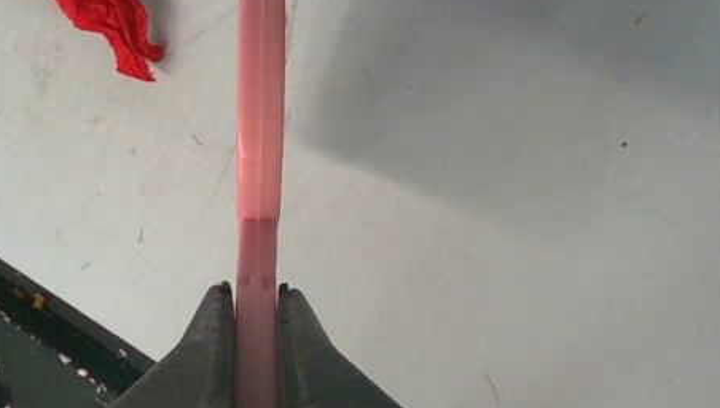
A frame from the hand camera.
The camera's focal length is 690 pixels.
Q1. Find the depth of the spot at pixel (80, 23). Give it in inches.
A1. 11.7

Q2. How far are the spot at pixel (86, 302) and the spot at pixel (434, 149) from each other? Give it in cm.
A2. 19.7

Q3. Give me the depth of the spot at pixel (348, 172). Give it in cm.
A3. 29.6

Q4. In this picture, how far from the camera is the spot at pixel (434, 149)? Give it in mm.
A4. 284

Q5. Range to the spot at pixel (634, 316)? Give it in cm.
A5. 27.4

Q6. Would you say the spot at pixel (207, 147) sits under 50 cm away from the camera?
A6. Yes.

